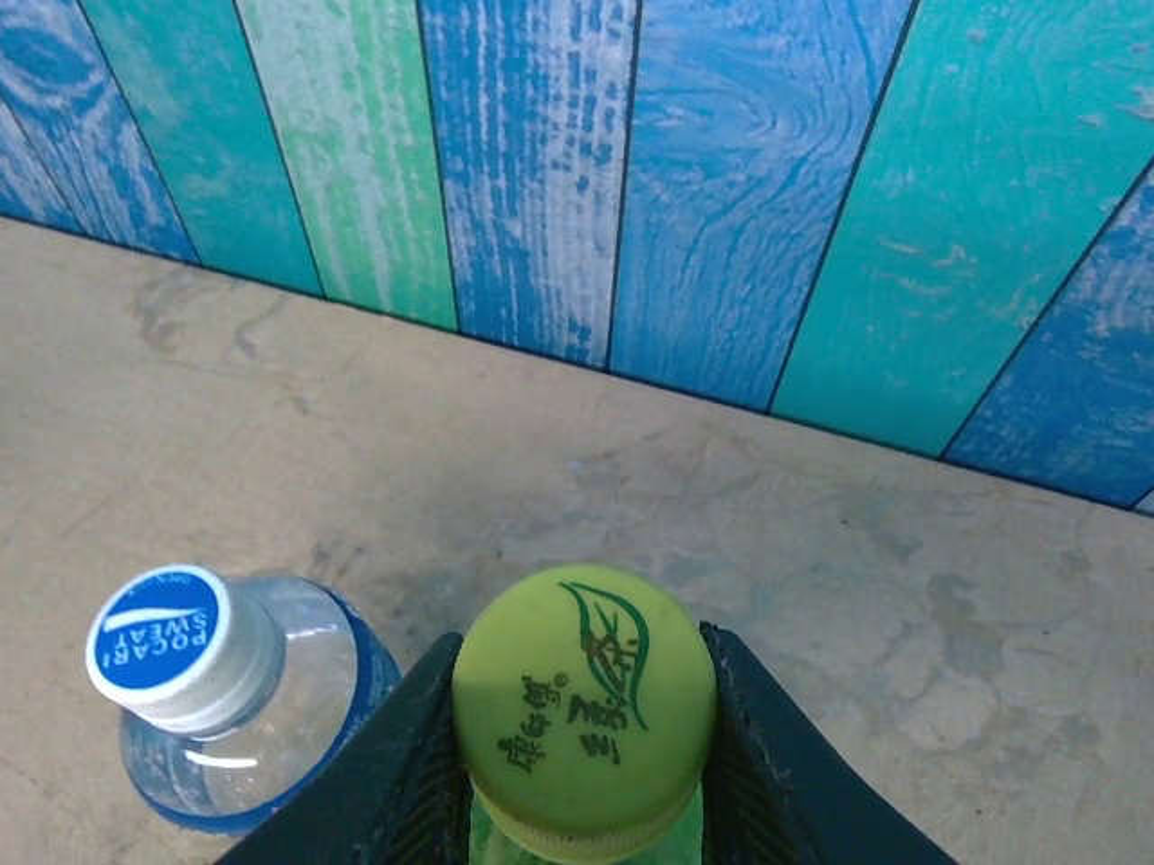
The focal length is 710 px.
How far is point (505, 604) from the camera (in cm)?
8.2
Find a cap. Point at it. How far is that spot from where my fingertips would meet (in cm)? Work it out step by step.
Where the fingertips would meet: pixel (588, 669), depth ≈ 9.6 cm
Cap: pixel (183, 649), depth ≈ 14.1 cm
Forward = object depth − fingertip depth = 14.1 − 9.6 = 4.5 cm
Right of the fingertips ≈ -8.1 cm
Down from the fingertips ≈ 1.2 cm
Straight-line distance = √(forward² + right² + down²) = √(4.5² + (-8.1)² + 1.2²) = 9.3 cm
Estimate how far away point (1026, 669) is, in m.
0.30
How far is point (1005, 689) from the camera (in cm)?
29.4
